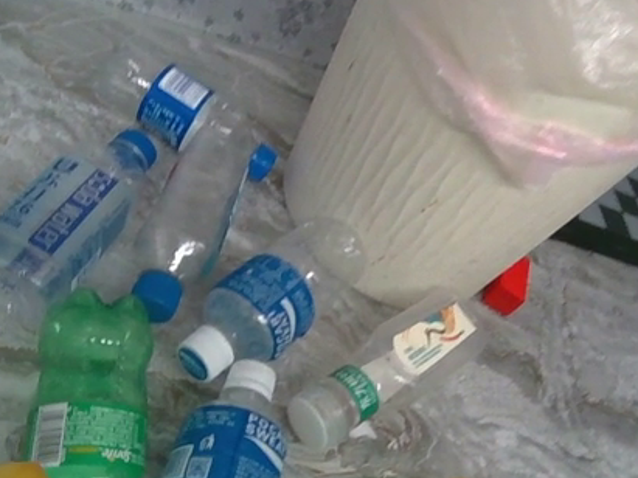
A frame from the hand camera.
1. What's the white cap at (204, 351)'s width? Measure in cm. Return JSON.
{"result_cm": 3}
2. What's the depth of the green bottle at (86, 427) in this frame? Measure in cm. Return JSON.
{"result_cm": 30}
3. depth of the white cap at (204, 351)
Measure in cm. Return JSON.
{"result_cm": 37}
